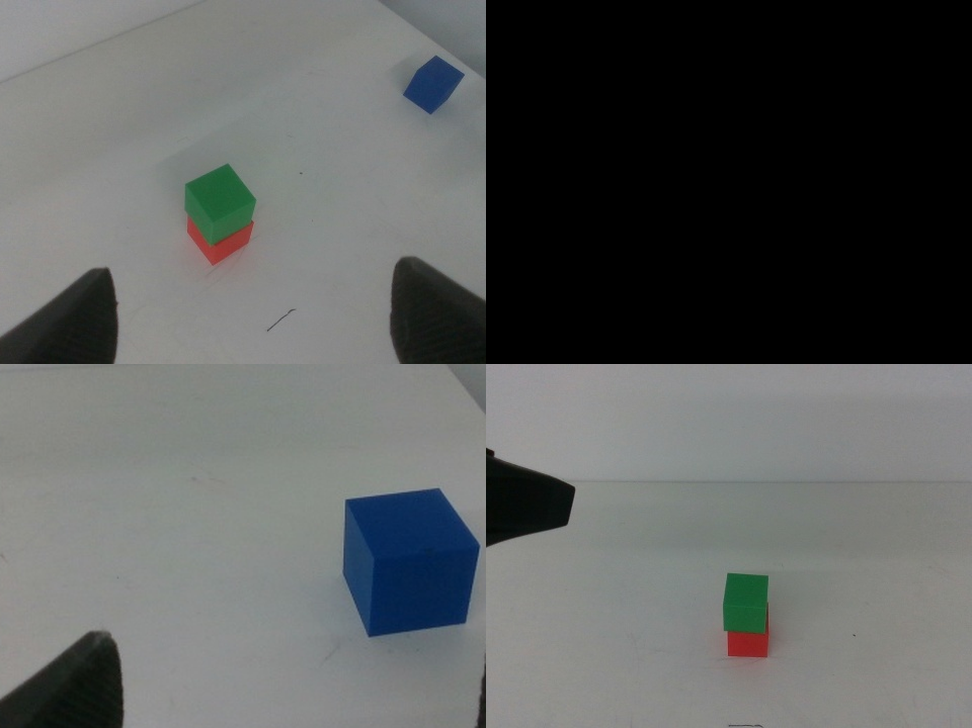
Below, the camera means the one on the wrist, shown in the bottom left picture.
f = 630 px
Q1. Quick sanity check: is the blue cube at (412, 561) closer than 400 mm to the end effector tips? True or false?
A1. True.

